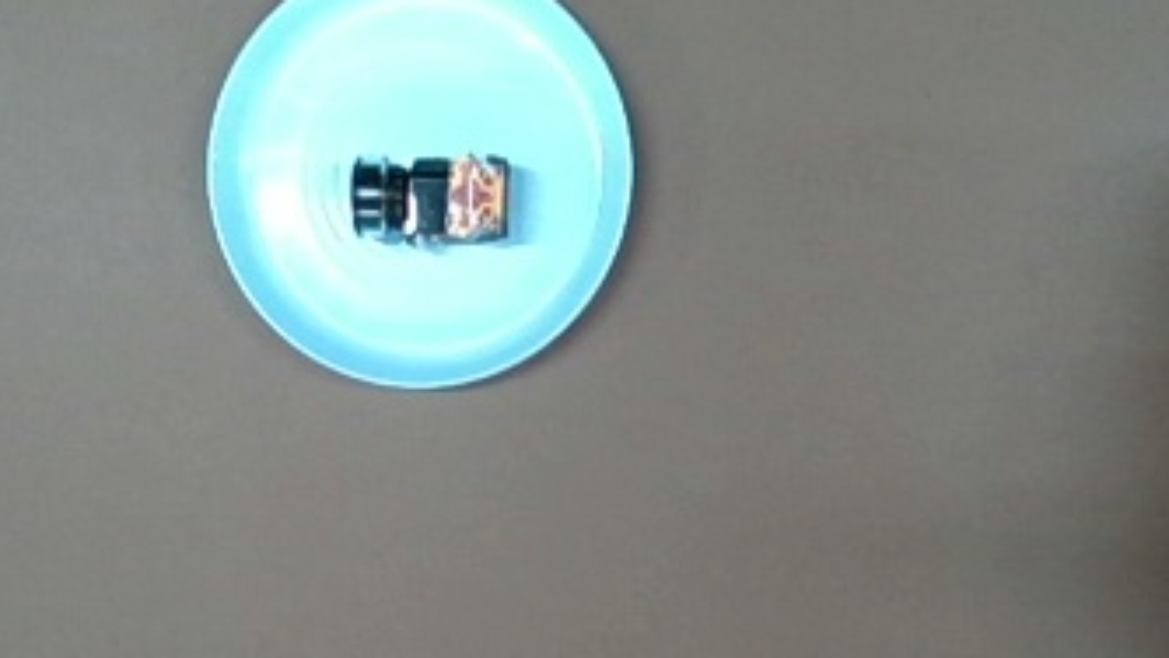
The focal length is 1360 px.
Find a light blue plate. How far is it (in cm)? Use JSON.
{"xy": [404, 54], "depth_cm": 59.0}
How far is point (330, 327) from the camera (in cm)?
60.6
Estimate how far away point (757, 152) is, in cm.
59.4
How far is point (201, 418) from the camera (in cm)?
62.4
